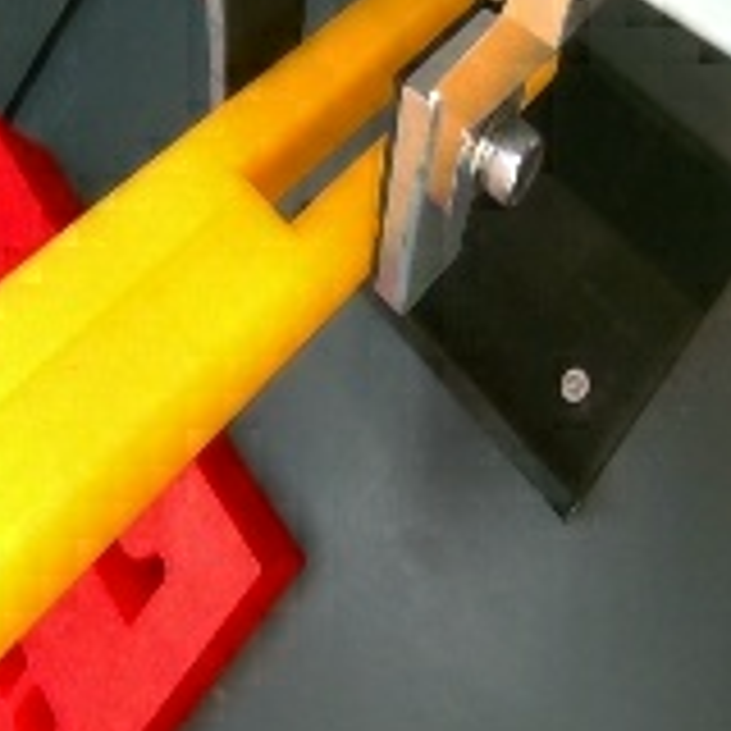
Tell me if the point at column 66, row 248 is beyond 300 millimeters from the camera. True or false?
false
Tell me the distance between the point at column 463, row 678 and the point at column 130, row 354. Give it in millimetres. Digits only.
219
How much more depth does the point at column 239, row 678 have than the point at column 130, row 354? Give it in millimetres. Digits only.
205
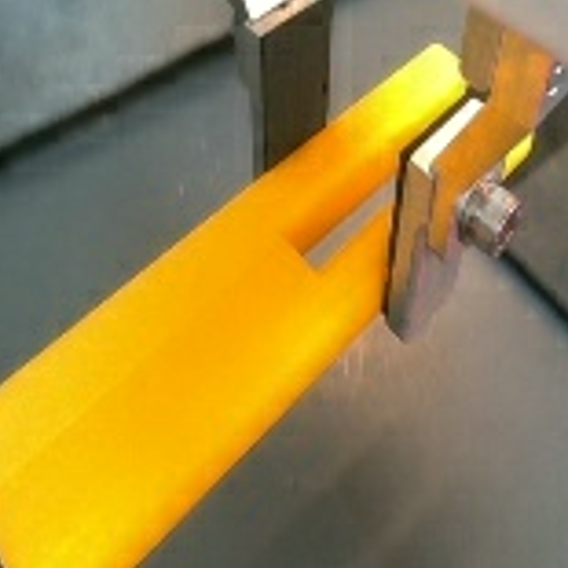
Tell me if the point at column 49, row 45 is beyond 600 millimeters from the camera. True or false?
false
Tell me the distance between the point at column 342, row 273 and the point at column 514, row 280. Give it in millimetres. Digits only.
134
